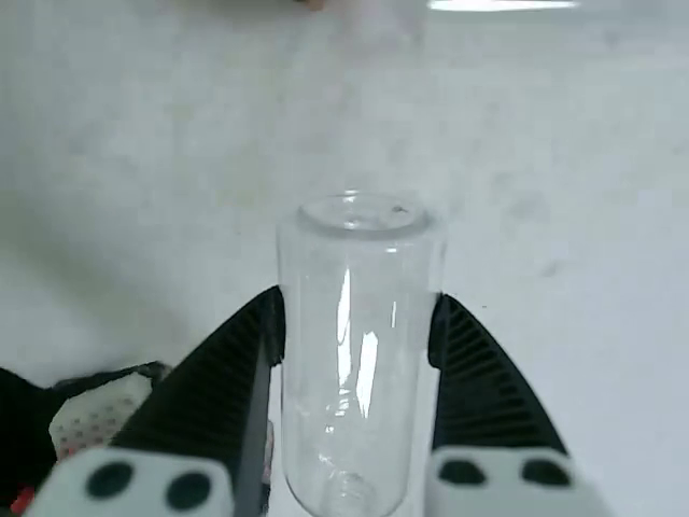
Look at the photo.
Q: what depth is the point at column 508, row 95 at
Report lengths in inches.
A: 7.5 in
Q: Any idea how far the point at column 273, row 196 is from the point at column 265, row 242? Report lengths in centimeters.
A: 2.2 cm
